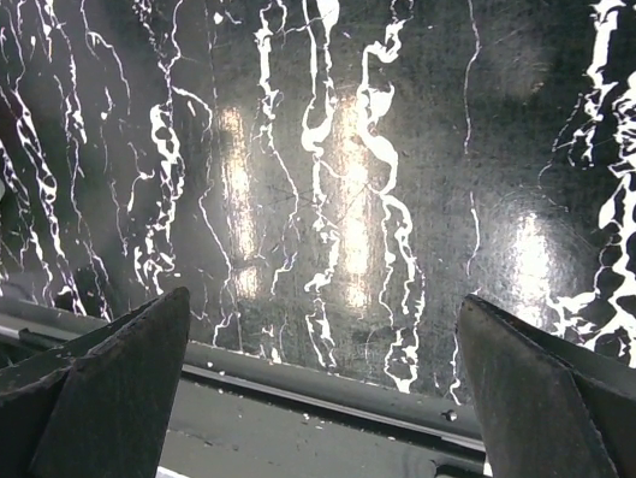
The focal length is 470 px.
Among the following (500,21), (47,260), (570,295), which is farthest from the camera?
(47,260)

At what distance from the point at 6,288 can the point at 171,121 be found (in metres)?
0.330

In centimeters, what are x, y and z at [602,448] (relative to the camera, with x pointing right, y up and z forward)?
(4.3, -3.2, 7.0)

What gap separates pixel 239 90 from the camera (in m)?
0.318

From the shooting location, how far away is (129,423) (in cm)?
10.5

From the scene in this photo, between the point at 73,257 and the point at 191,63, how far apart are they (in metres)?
0.240

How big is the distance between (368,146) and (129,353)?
21.6 cm

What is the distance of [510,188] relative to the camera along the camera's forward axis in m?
0.262

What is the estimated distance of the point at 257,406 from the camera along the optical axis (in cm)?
40.5

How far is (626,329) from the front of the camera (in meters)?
0.258

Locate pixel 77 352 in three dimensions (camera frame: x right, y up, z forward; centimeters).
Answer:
(-4.8, -2.3, 9.4)

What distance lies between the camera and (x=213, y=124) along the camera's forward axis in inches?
13.24

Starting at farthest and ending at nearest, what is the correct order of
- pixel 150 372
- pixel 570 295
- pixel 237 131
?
pixel 237 131, pixel 570 295, pixel 150 372

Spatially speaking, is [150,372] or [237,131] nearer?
[150,372]

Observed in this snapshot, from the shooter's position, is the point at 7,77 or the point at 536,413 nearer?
the point at 536,413

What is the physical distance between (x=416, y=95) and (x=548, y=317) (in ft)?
0.496

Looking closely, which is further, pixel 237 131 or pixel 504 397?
pixel 237 131

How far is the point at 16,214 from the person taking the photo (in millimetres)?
475

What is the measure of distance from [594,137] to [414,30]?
11.1 centimetres

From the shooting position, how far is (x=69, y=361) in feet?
0.291

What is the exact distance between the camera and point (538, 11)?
0.756ft

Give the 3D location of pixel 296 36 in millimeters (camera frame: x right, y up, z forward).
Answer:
(-13, 125, 289)

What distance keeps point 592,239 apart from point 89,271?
0.420 m
